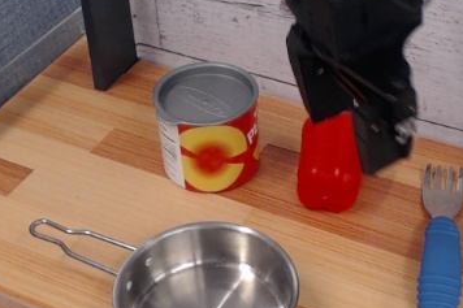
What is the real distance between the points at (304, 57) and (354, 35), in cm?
5.2
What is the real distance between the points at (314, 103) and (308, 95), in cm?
0.7
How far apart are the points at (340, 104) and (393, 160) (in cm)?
5.5
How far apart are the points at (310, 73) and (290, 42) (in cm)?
2.0
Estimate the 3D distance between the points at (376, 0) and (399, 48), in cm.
2.5
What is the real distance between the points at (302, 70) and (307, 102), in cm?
2.4
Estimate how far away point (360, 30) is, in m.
0.356
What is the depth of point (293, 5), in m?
0.397
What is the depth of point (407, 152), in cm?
39.8
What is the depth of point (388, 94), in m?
0.344
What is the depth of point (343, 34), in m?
0.353
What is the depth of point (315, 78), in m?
0.417
